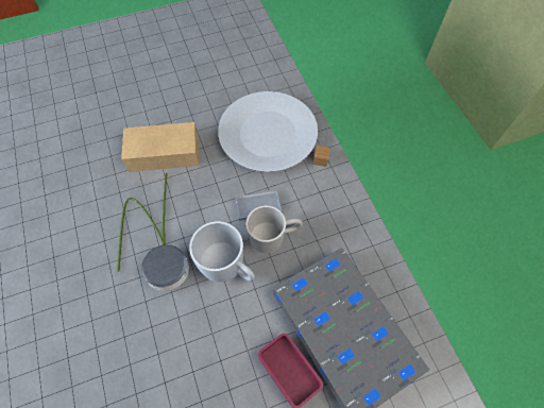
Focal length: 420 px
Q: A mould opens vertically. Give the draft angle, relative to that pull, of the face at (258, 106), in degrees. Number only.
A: 71
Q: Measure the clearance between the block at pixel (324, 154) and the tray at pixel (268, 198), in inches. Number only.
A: 4
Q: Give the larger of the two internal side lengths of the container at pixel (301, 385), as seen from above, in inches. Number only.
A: 4
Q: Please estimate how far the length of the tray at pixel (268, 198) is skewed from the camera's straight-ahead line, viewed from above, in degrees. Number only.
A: 79
